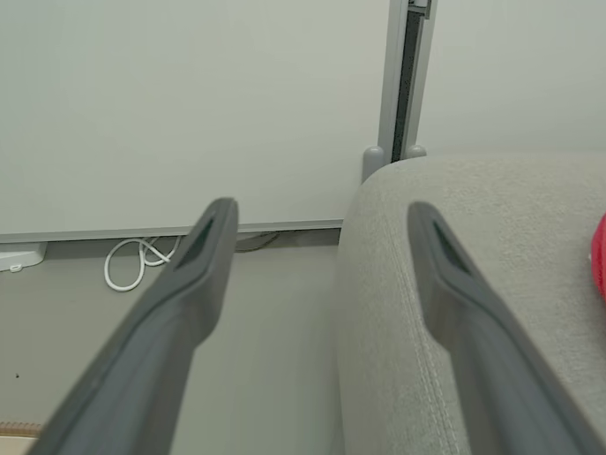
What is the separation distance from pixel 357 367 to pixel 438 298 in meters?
0.310

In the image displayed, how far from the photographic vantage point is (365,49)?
2.224 ft

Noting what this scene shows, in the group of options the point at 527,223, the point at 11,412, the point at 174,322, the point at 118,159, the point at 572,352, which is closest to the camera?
the point at 174,322

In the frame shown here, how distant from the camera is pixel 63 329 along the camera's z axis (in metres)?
0.756

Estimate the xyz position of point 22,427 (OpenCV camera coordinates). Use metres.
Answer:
(-0.277, 0.196, 0.443)

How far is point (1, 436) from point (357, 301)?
0.376 metres

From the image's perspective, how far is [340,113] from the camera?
74.0cm

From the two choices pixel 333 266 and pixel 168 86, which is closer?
pixel 168 86

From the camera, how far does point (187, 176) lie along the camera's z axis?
79.5 cm

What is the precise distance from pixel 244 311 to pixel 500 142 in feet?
1.874

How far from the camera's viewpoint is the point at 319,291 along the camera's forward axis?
81.8cm

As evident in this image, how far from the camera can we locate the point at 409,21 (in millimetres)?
666

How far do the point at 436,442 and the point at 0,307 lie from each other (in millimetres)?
831

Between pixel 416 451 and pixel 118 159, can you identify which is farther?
pixel 118 159

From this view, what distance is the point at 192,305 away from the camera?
0.081 metres

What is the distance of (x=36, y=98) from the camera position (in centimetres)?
69.8

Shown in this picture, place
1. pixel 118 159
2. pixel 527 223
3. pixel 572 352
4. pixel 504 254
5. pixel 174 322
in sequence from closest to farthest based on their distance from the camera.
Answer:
pixel 174 322 < pixel 572 352 < pixel 504 254 < pixel 527 223 < pixel 118 159

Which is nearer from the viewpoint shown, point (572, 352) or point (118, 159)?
point (572, 352)

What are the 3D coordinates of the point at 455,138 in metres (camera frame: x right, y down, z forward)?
(0.285, -0.167, 0.782)

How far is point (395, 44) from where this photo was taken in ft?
2.219

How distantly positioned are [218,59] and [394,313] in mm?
523

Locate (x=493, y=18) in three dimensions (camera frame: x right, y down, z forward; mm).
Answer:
(309, -340, 654)

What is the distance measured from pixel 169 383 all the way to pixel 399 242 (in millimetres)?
330
